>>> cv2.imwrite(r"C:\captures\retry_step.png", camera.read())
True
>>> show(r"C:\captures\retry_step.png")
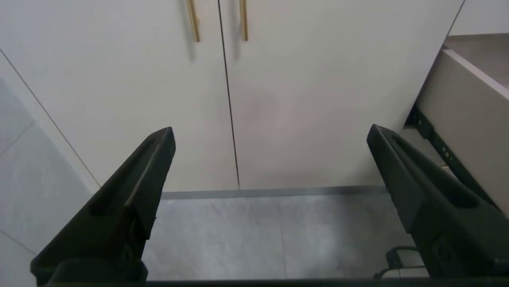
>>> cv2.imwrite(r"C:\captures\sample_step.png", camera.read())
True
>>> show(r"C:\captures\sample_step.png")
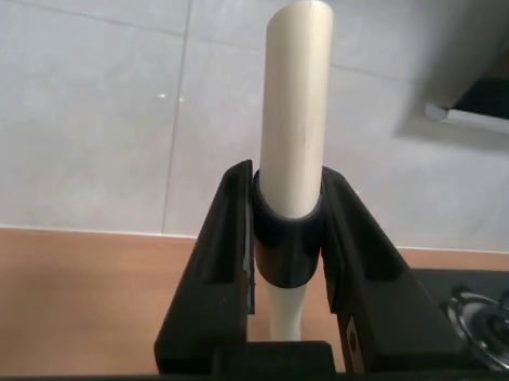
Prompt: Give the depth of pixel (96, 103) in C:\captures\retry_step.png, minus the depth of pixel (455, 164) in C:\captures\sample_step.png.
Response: -27 cm

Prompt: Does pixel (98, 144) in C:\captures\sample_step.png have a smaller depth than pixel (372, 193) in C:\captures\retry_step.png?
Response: yep

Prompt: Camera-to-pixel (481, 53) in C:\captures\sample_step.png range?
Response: ~63 cm

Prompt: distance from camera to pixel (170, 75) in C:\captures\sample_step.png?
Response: ~55 cm

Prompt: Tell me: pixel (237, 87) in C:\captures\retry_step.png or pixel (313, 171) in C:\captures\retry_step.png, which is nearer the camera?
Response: pixel (237, 87) in C:\captures\retry_step.png

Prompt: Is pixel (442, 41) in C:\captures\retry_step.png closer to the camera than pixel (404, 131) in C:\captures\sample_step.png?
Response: yep

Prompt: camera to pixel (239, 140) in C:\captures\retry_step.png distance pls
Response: ~63 cm

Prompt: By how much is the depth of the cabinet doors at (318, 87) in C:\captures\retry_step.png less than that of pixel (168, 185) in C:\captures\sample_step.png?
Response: 14 cm

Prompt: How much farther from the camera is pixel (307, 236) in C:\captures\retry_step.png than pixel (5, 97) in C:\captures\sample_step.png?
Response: 28 cm

